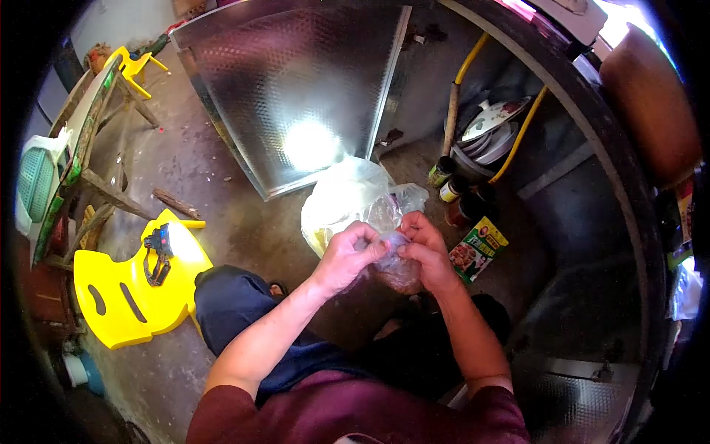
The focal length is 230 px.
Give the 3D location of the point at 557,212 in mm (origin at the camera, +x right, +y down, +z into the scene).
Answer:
(758, -30, 647)

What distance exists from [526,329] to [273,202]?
3.512 feet

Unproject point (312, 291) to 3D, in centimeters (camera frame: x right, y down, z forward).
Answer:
(-6.8, 9.4, 28.5)

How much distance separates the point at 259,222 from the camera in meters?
0.81

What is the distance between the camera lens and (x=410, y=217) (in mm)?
329

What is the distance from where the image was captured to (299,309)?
0.28 m

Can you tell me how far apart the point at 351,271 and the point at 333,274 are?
0.081 ft

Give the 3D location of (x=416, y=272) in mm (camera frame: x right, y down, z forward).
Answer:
(80, 80, 334)

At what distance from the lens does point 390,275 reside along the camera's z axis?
331 mm

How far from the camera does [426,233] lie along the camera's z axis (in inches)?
12.50

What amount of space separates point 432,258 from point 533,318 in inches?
26.57

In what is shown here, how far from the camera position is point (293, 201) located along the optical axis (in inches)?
32.39

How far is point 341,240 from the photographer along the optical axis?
313 millimetres

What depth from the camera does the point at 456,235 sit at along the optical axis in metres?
0.73

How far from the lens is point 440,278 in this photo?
300mm
